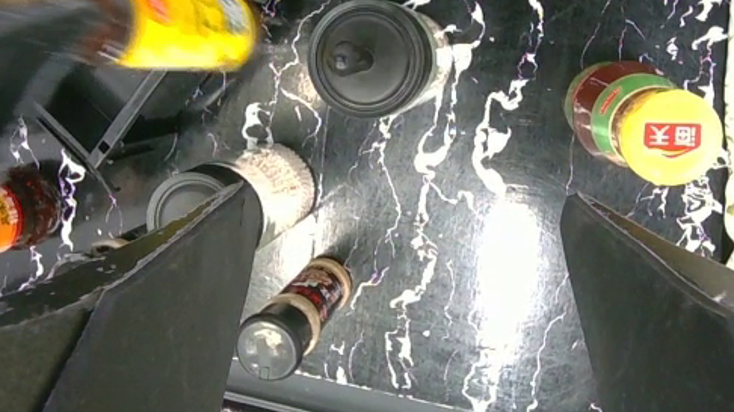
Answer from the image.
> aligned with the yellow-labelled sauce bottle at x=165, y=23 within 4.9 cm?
Nope
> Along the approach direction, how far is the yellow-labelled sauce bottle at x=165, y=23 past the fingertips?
Approx. 11 cm
